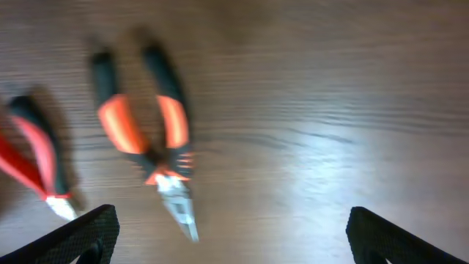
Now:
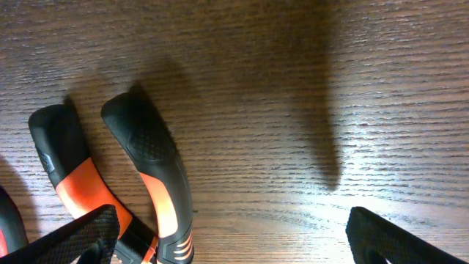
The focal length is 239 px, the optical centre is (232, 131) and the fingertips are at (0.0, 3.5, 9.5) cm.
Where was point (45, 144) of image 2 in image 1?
[103, 79]
